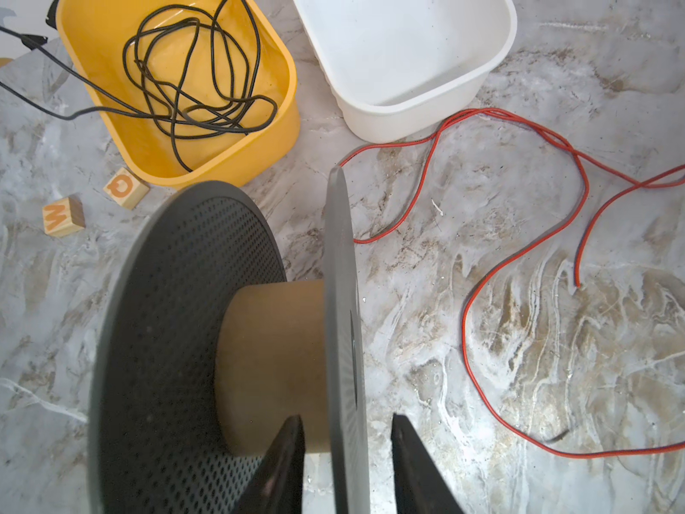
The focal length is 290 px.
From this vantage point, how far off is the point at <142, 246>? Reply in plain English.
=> Approximately 3.7 inches.
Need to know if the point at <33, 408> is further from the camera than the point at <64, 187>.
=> No.
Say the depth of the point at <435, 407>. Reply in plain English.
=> The depth is 9.7 inches.
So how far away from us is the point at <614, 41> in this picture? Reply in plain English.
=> Its depth is about 11.8 inches.
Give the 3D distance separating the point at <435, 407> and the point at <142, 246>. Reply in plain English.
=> That's roughly 9.7 inches.
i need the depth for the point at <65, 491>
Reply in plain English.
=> Depth: 10.4 inches.
